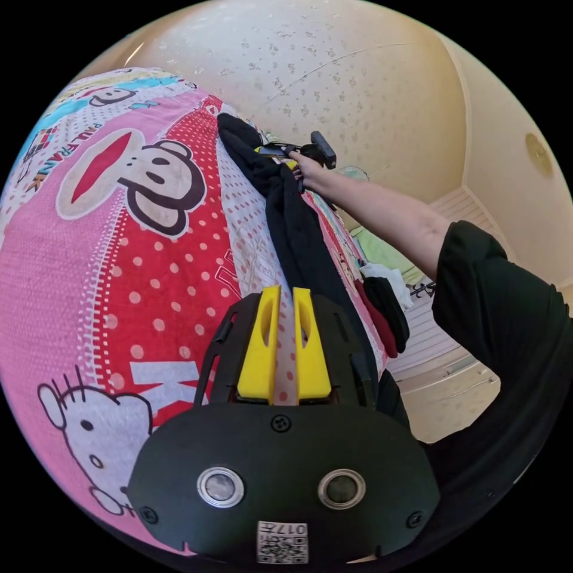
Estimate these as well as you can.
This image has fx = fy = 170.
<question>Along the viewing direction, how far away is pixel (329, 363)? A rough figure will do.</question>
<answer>approx. 3 inches</answer>
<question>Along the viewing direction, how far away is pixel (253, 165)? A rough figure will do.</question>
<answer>approx. 11 inches</answer>
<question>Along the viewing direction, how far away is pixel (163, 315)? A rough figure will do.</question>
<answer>approx. 3 inches</answer>
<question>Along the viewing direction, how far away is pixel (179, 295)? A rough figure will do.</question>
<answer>approx. 4 inches</answer>
